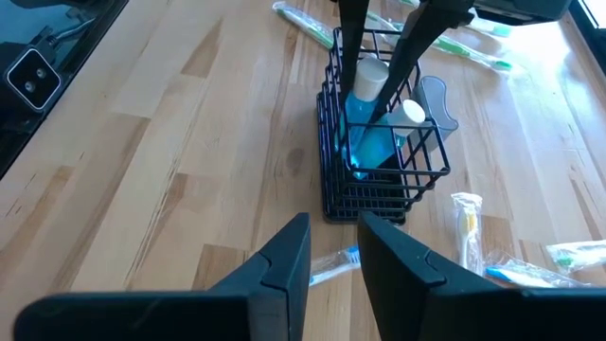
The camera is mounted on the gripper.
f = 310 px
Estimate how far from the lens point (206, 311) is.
3.3 cm.
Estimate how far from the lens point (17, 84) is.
26.4 cm.
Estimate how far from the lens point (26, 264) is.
23.5 cm.
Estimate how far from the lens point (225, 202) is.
28.7 cm.
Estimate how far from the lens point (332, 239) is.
28.6 cm.
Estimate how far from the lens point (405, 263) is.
6.7 cm.
